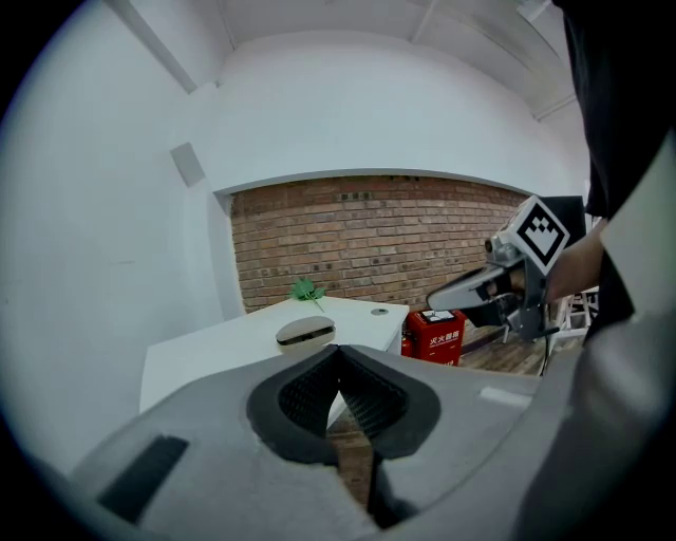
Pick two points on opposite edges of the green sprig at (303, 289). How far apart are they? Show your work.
Real span ≈ 17.6 cm
Endpoints: (291, 286), (324, 294)
Span in pixels = √((324 − 291)² + (294 − 286)²) = 34 px
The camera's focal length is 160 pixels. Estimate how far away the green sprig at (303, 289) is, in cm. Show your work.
Depth = focal length × real span ÷ span in pixels = 160 × 17.6 ÷ 34 = 82.8 cm
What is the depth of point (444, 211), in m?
0.975
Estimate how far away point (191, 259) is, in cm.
68.7
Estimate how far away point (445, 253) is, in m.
1.001
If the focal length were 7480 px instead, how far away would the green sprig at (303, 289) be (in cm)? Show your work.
Depth = focal length × real span ÷ span in pixels = 7480 × 17.6 ÷ 34 = 3872.0 cm
